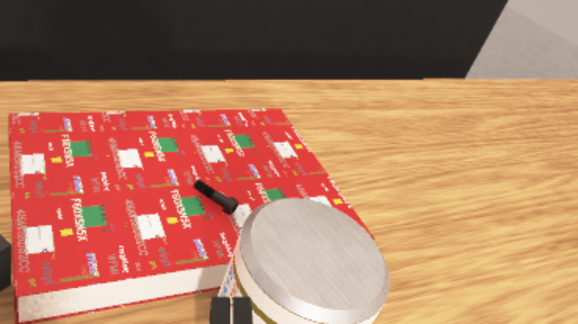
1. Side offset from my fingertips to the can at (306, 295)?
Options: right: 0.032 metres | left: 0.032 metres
right: 0.032 metres
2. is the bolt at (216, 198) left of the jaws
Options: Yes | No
Yes
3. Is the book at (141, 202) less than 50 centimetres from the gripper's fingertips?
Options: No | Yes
Yes
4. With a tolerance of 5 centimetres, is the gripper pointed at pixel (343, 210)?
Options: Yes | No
No
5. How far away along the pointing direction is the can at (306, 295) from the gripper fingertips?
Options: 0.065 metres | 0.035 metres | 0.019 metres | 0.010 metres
0.065 metres
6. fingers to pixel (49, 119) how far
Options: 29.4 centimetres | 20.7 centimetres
29.4 centimetres
